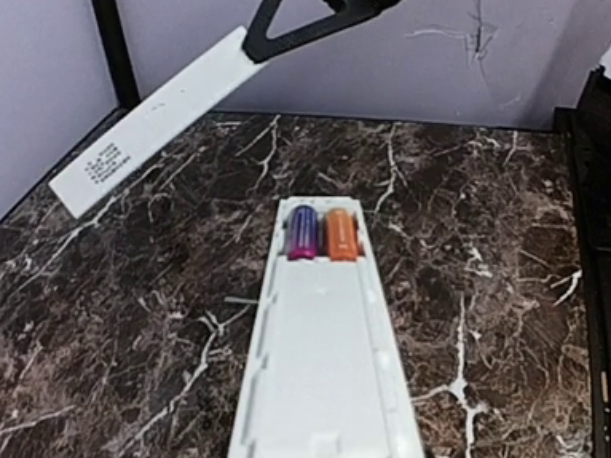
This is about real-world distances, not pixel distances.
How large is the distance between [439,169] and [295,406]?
594 mm

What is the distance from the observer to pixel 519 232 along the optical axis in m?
0.551

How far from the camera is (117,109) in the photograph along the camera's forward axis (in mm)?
938

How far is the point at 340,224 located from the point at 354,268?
0.032 m

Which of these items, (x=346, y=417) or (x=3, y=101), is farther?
(x=3, y=101)

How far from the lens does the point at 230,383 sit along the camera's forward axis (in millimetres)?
448

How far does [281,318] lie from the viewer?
0.380 ft

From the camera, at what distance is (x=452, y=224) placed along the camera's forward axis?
0.574m

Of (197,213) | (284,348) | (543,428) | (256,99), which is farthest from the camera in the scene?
(256,99)

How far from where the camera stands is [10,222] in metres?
0.661

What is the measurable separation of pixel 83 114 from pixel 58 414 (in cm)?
56.8

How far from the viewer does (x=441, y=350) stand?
0.452 meters

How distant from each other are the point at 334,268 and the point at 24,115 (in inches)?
29.07

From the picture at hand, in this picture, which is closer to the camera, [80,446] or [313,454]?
[313,454]

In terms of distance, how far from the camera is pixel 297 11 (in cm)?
75.8

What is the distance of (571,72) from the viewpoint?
699 mm

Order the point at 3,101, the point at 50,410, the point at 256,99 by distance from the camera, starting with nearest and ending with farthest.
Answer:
1. the point at 50,410
2. the point at 3,101
3. the point at 256,99

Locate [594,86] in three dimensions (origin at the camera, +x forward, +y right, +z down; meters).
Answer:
(0.484, 0.290, -0.138)

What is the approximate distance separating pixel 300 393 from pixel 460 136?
0.663 meters

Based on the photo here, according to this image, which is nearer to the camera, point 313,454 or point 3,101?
point 313,454

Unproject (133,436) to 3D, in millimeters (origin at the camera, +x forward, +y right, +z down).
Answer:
(413, -140, 171)

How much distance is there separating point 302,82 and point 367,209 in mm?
328

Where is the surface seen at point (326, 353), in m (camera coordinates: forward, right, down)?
(0.102, 0.004, 0.024)
